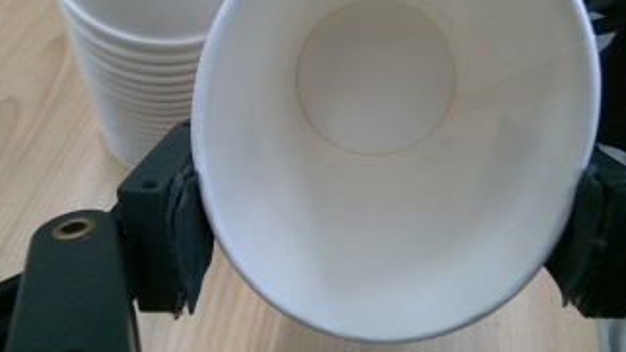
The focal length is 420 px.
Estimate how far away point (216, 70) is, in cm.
7.5
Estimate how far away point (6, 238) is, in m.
0.19
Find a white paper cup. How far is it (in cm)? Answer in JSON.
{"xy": [397, 113], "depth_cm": 12.2}
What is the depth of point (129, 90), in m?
0.16
